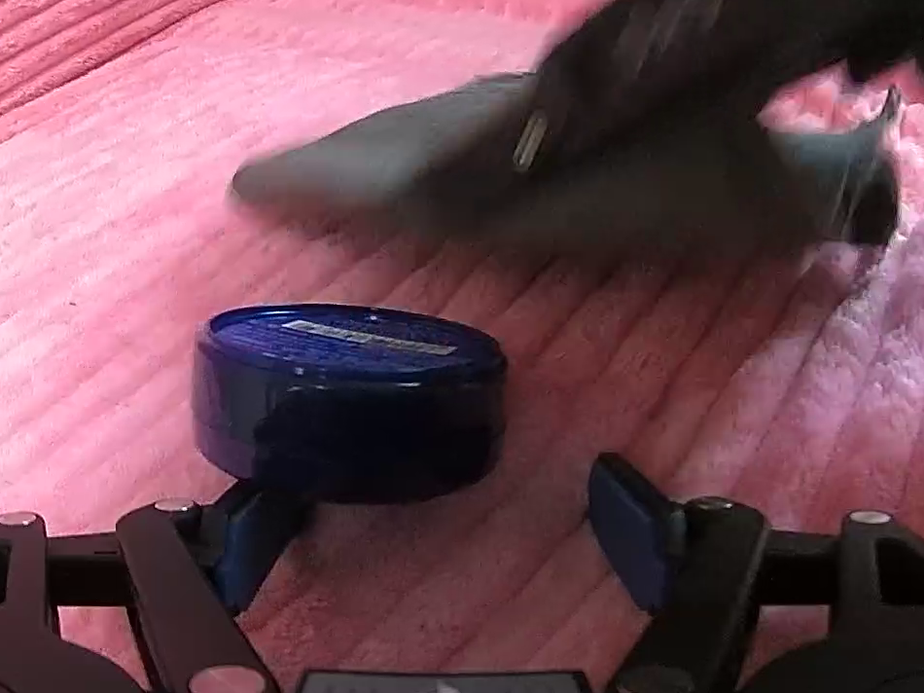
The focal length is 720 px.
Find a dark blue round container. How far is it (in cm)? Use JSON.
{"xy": [326, 403], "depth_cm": 11.5}
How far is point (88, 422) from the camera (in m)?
0.17
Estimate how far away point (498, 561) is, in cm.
14.0
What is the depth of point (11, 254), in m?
0.24
